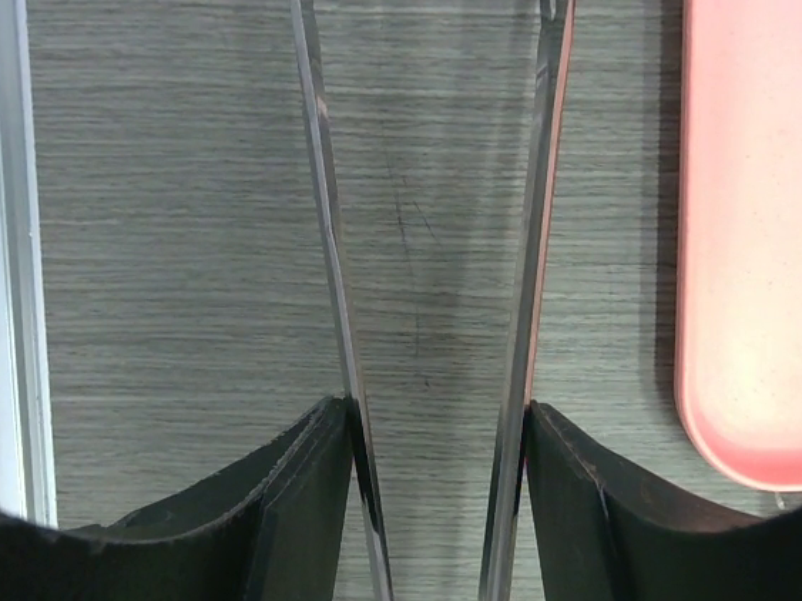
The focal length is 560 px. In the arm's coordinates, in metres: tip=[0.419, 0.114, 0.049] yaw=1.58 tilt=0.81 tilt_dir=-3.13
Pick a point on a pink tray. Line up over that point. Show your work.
Pink tray: pixel (792, 234)
Where the gripper would land: (439, 393)
Gap right in the image ≈ 0.112 m
Gap up in the image ≈ 0.051 m
Image right, in the arm's axes = (cos(yaw), sin(yaw)) = (cos(1.58), sin(1.58)) = (-0.009, 1.000)
Image up, in the arm's axes = (-sin(yaw), cos(yaw)) = (-1.000, -0.009)
Move = gap right * image right + gap up * image up = 0.112 * (-0.009, 1.000) + 0.051 * (-1.000, -0.009) = (-0.052, 0.112) m
New position = tip + move = (0.419, 0.114) + (-0.052, 0.112) = (0.367, 0.226) m
Length of the move = sqrt((-0.052)^2 + 0.112^2) = 0.123 m
Lined up to begin with (within 0.02 m)? 0.123 >= 0.02, so no
